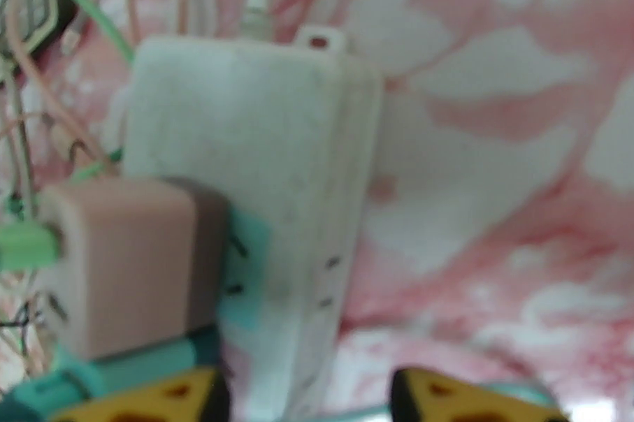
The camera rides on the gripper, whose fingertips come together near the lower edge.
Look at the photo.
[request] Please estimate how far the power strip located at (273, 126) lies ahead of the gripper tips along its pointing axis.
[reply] Looking down the gripper's axis, the fingertips are behind the power strip located at (273, 126) by 5.0 cm.
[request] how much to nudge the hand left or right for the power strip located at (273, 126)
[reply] Lining my fingers up with the power strip located at (273, 126) takes a sideways move of 1.1 cm left.
